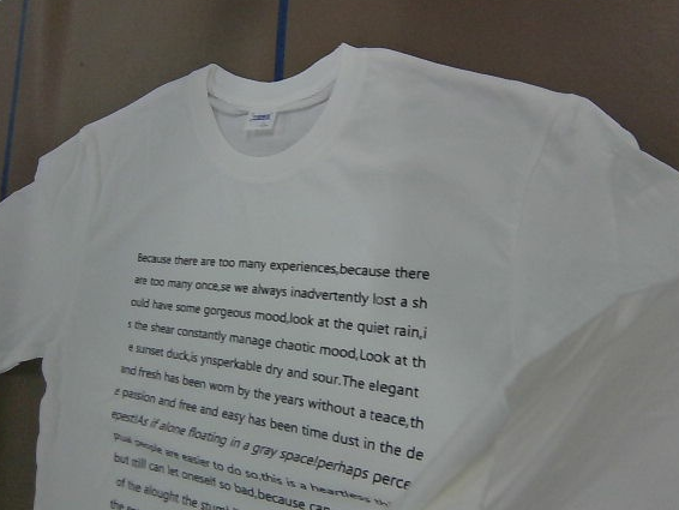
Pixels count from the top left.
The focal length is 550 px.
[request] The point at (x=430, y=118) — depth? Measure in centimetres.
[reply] about 44.7 centimetres
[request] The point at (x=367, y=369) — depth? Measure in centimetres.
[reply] about 44.2 centimetres
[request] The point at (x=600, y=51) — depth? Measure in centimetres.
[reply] about 39.4 centimetres
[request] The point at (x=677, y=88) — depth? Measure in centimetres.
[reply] about 36.9 centimetres
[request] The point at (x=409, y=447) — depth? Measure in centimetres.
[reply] about 42.0 centimetres
